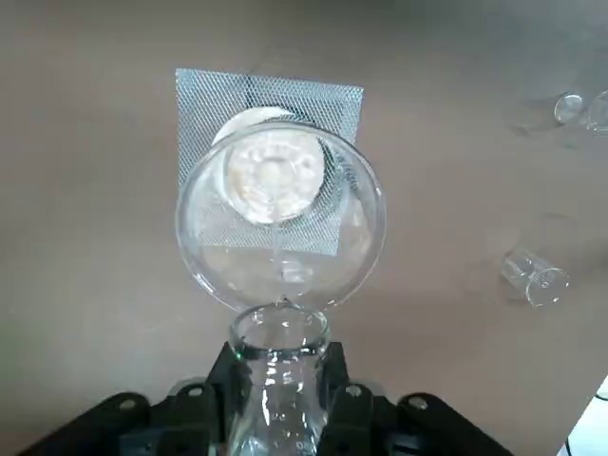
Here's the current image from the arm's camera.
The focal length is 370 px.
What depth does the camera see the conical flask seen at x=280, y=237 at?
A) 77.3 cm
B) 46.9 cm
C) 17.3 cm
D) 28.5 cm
D) 28.5 cm
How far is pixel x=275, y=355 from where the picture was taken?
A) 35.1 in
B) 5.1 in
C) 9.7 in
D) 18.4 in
B) 5.1 in
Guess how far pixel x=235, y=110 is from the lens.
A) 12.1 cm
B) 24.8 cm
B) 24.8 cm
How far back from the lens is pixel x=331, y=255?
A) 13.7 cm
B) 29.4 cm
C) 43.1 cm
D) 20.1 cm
B) 29.4 cm
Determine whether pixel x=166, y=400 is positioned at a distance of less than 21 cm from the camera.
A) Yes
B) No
A) Yes
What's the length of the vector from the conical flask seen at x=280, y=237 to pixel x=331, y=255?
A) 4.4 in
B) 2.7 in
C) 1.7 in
C) 1.7 in
